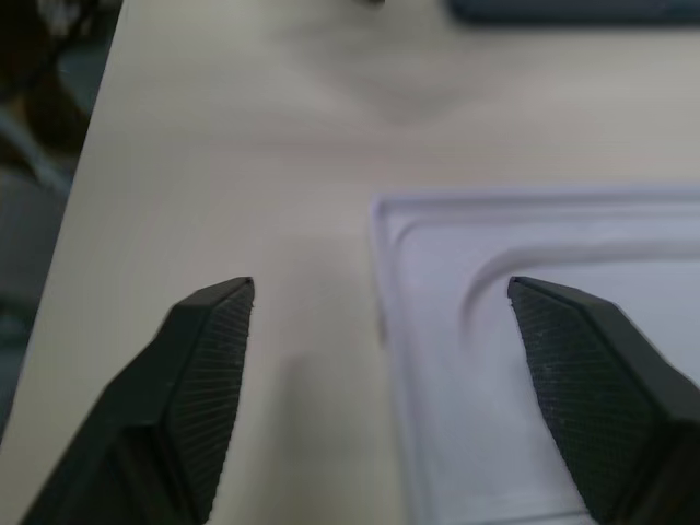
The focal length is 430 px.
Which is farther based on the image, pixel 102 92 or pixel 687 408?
pixel 102 92

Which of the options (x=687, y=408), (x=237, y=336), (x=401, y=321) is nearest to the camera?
(x=687, y=408)

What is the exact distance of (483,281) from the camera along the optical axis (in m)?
0.134

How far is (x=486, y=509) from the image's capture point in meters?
0.101

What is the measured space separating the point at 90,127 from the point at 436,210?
0.458 feet

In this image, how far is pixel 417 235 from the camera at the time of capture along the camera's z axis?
0.143 meters

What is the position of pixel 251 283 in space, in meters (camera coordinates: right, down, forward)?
(-0.021, 0.005, 0.097)

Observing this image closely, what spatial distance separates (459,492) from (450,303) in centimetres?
5.1

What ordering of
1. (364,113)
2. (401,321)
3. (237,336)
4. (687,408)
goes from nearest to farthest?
(687,408) < (237,336) < (401,321) < (364,113)

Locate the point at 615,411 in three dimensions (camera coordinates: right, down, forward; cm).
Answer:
(4.1, 2.2, 6.4)

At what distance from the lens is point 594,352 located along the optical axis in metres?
0.069

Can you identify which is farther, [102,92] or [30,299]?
[102,92]

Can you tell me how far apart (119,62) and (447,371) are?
0.628 ft

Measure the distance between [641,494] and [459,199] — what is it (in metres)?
0.104

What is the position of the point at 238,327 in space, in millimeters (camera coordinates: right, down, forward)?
(-22, 13, 88)

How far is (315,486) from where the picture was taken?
10.2 centimetres

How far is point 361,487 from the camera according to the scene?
0.337 feet

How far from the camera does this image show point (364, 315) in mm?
127

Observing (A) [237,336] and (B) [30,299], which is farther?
(B) [30,299]

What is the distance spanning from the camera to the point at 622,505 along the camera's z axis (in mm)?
64

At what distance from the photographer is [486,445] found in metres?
0.108

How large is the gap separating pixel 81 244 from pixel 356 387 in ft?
0.331
